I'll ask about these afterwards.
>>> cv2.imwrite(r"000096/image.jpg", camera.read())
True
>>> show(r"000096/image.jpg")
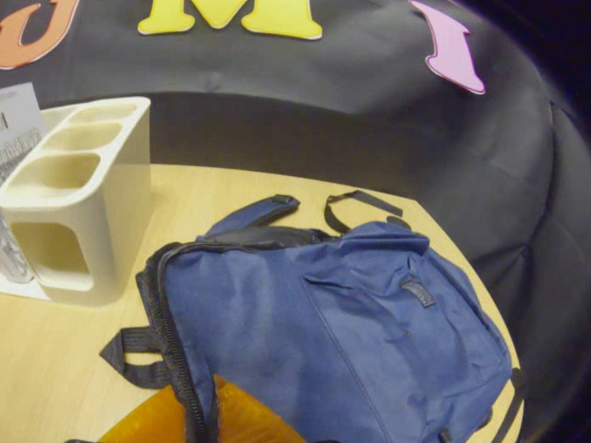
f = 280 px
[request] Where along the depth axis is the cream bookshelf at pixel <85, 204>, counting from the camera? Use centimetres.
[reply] around 16.9 centimeters
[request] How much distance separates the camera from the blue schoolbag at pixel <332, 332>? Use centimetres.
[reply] around 24.5 centimeters
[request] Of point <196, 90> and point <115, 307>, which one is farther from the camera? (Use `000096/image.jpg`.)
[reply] point <196, 90>
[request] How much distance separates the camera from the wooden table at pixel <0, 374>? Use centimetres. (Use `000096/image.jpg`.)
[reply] around 11.4 centimeters
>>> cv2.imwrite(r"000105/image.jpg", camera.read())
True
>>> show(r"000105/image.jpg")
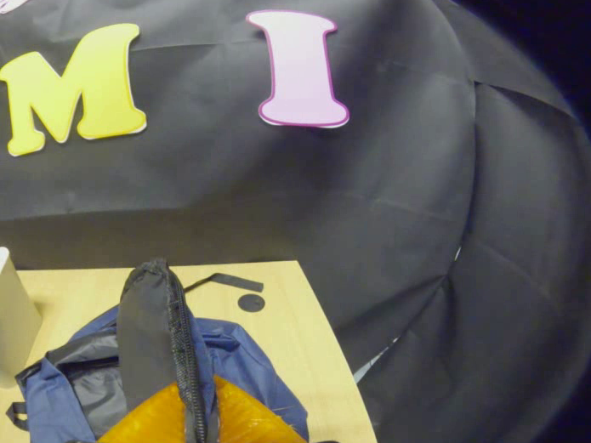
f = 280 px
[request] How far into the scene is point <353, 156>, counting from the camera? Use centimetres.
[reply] around 59.0 centimeters
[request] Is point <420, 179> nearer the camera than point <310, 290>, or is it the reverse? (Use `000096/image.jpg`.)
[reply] point <310, 290>
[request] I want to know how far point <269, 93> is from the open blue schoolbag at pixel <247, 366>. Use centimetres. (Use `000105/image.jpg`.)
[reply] around 53.8 centimeters
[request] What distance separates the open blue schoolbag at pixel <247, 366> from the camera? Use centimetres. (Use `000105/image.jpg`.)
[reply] around 35.1 centimeters
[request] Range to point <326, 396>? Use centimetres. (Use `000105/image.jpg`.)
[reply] around 36.7 centimeters
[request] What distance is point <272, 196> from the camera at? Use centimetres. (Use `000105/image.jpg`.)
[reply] around 60.6 centimeters
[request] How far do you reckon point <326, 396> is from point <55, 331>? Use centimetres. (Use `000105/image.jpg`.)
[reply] around 55.1 centimeters
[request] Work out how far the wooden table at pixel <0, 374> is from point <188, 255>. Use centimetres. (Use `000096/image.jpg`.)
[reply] around 26.5 centimeters
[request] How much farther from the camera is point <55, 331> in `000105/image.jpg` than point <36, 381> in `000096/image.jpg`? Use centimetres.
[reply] 23.5 centimeters
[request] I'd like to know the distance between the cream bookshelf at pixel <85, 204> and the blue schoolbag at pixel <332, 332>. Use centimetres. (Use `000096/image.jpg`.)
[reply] around 24.7 centimeters
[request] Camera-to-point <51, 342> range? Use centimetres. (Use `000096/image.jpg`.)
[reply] around 17.5 centimeters
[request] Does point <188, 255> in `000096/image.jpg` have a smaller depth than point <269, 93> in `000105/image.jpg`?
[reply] yes
